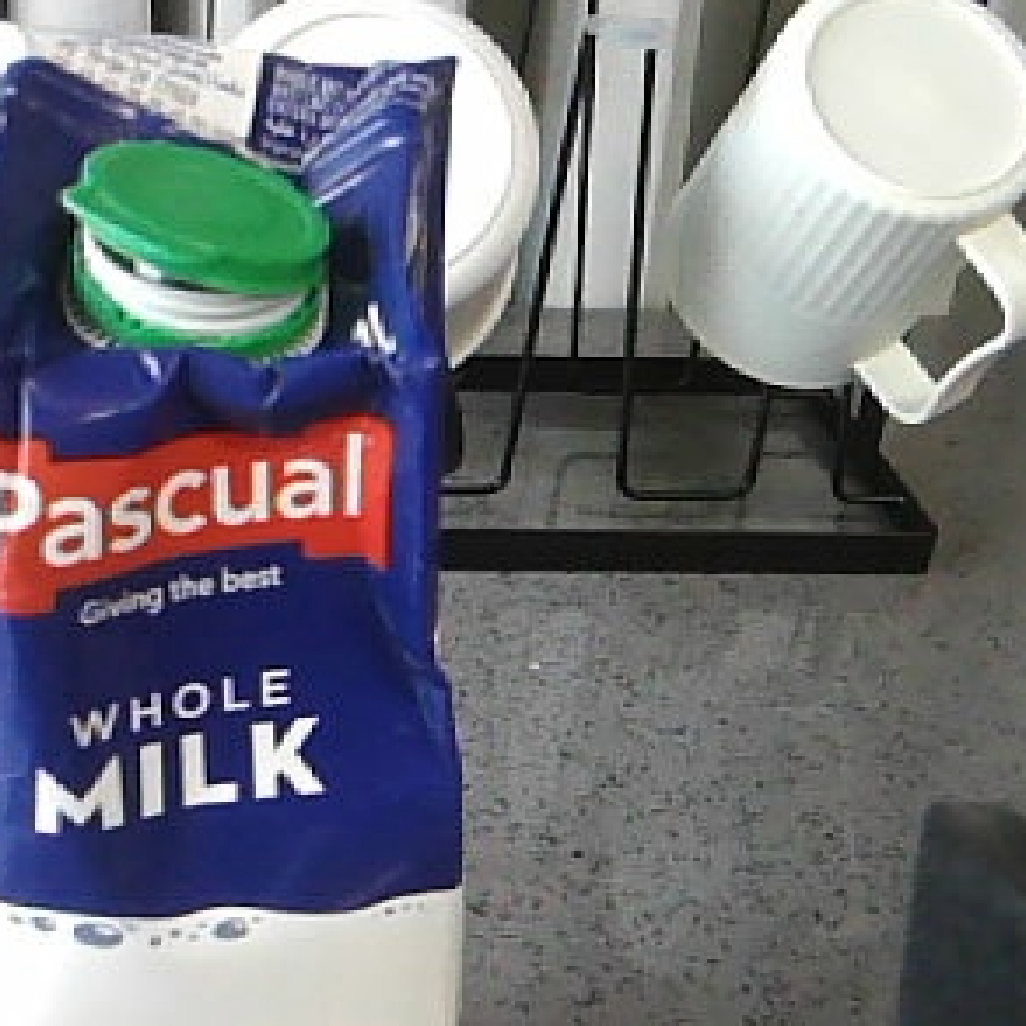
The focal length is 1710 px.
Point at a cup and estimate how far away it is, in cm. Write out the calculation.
Position in the image: (887, 134)
Edge pixels: (783, 386), (1008, 30)
Span in pixels = √((1008 - 783)² + (386 - 30)²) = 421 px
True span ≈ 11.5 cm
Depth = focal length · true span / span in pixels = 1710 · 11.5 / 421 = 46.7 cm
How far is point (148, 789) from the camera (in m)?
0.209
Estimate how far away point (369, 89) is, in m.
0.237
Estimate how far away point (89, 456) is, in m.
0.192
